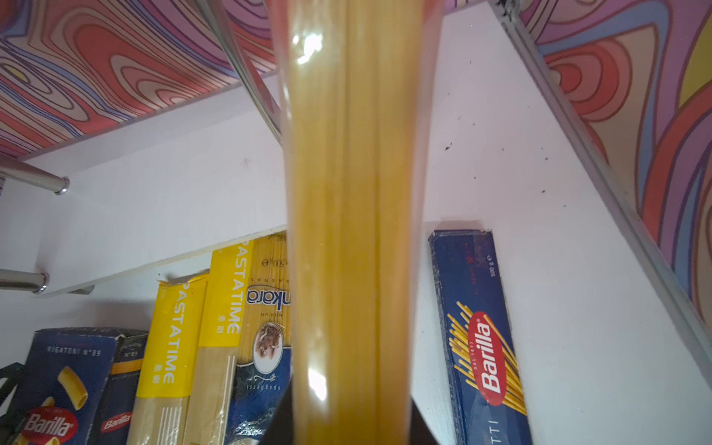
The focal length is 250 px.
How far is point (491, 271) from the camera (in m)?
0.289
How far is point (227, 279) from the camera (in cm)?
36.4
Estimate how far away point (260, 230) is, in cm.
33.3
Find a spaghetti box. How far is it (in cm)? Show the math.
Location: (480, 357)
Endpoints: (443, 343), (510, 333)
Size in the image = √((510 - 443)² + (343 - 333)²) = 68 px
Actual size ≈ 7.0 cm
Depth = focal length · actual size / size in the image = 250 · 7.0 / 68 = 25.7 cm
